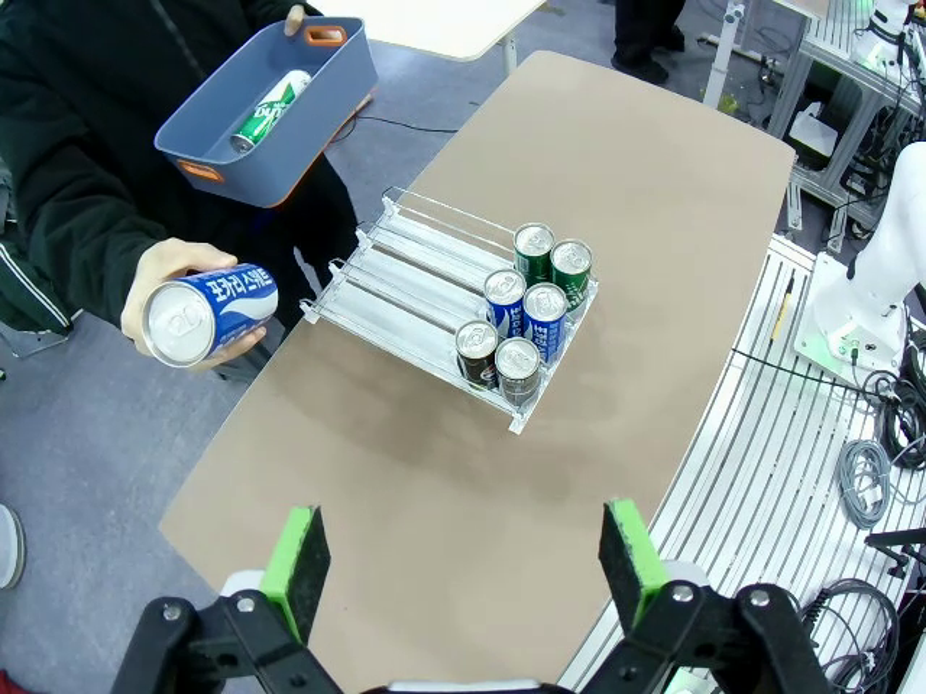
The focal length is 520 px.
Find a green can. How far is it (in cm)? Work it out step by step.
Location: (570, 256)
Edges: (551, 276), (589, 276)
Span in pixels = 589 - 551 = 38 px
True span: about 4.6 cm
Distance from the camera = focal length * true span / span in pixels = 520 * 4.6 / 38 = 62.9 cm
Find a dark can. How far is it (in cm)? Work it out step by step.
Location: (478, 339)
Edges: (457, 354), (494, 354)
Span in pixels = 494 - 457 = 37 px
True span: about 4.2 cm
Distance from the camera = focal length * true span / span in pixels = 520 * 4.2 / 37 = 59.0 cm
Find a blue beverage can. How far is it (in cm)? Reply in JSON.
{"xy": [507, 285], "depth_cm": 61.5}
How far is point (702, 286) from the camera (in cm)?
74.0
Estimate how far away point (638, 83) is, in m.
0.941
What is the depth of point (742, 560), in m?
0.691
